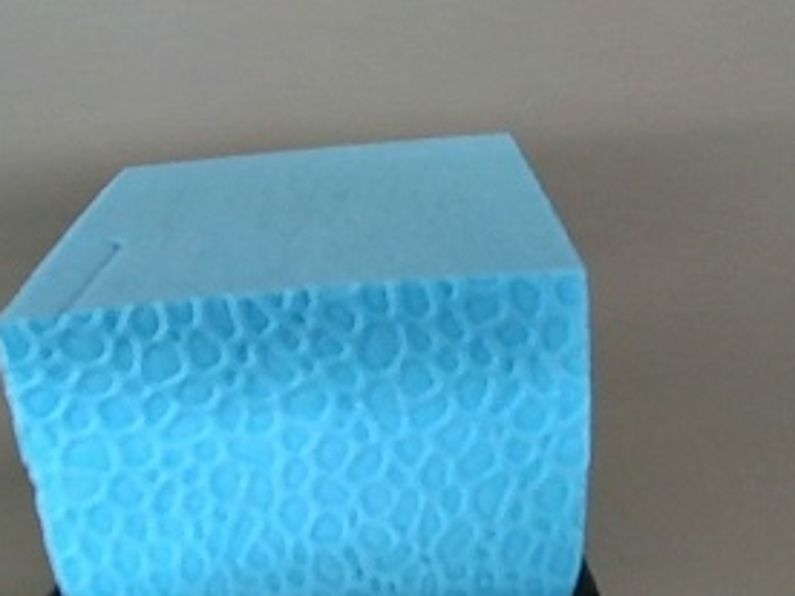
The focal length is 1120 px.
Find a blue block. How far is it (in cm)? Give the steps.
Location: (295, 372)
Edge pixels: (39, 499), (589, 440)
Size in pixels = sqrt((589 - 39)**2 + (499 - 440)**2) = 553 px
True size ~ 5.8 cm
Distance from the camera = focal length * true size / size in pixels = 1120 * 5.8 / 553 = 11.7 cm
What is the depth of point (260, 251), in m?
0.128
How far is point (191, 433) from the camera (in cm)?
11.5
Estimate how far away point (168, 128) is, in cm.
25.9
